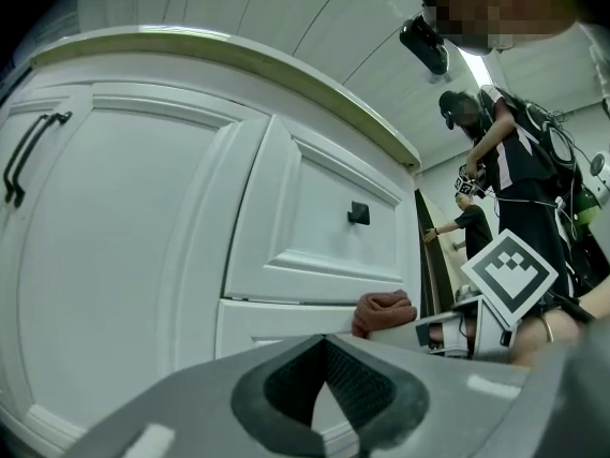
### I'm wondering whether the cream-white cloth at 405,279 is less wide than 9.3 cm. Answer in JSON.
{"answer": null}

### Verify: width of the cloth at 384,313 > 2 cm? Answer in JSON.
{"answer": true}

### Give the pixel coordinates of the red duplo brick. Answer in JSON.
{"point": null}

